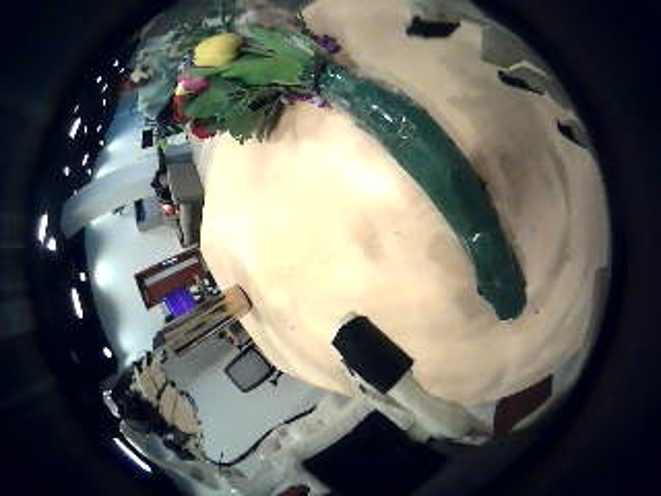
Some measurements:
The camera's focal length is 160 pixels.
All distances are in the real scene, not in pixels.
The direct distance between the point at (x=420, y=122) and the point at (x=356, y=215) works out to 4.1 inches.
In this photo, of the point at (x=269, y=242) and the point at (x=356, y=215), the more distant one is the point at (x=269, y=242).
Seen from the camera, the point at (x=219, y=344) lies at a depth of 71.4 inches.
The point at (x=420, y=122) is at a depth of 2.7 inches.
The point at (x=211, y=197) sits 14.6 inches from the camera.
